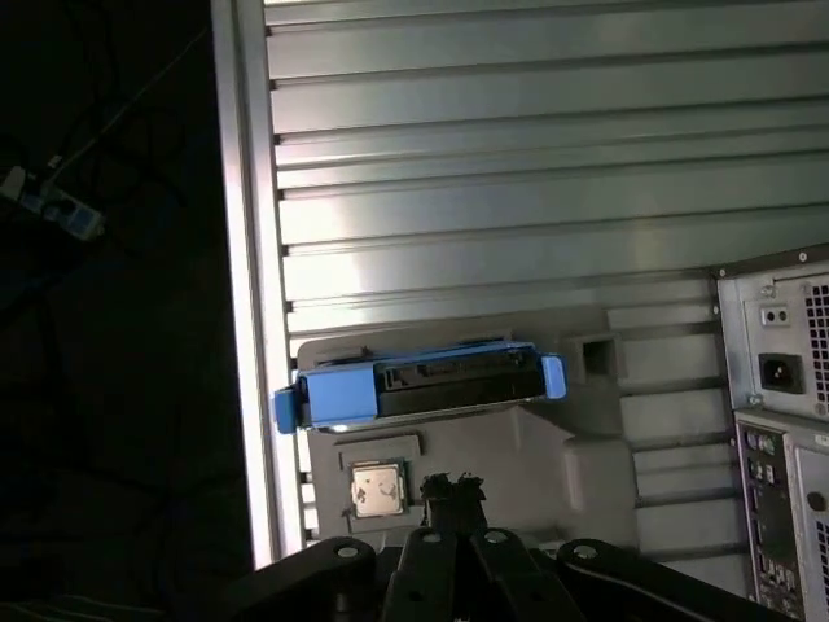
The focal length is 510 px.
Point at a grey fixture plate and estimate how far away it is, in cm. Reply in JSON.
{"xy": [570, 454], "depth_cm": 21.4}
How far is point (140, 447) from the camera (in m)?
1.143
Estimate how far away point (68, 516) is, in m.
1.133
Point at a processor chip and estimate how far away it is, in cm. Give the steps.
Pixel: (378, 487)
Edges: (351, 491), (407, 486)
Span in the image = sqrt((407 - 351)**2 + (491 - 486)**2) = 56 px
Actual span ~ 3.6 cm
Depth = focal length * actual span / span in the image = 510 * 3.6 / 56 = 32.8 cm
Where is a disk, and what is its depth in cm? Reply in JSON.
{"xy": [421, 384], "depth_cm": 20.2}
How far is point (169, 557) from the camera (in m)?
1.143
